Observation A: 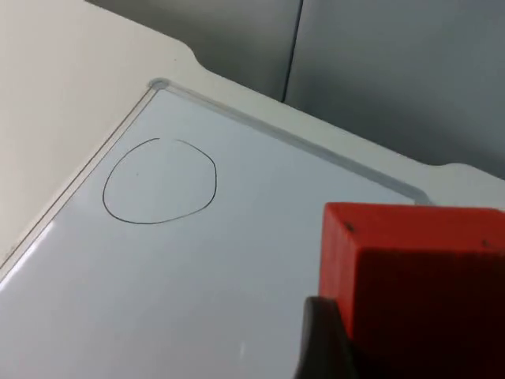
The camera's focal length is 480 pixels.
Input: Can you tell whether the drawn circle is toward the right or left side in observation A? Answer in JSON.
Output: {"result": "left"}
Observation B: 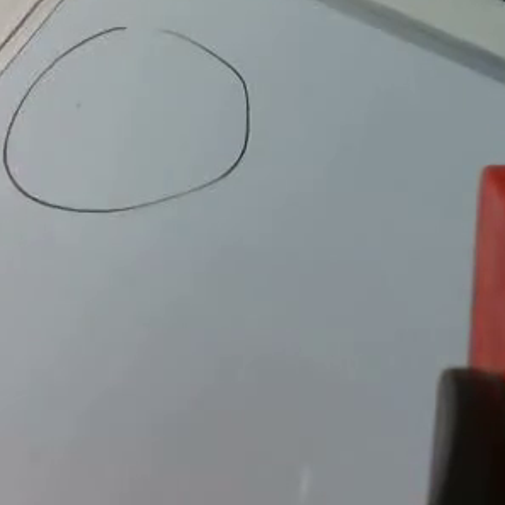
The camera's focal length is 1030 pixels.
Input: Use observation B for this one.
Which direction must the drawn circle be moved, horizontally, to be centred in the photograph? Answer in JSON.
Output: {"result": "right"}
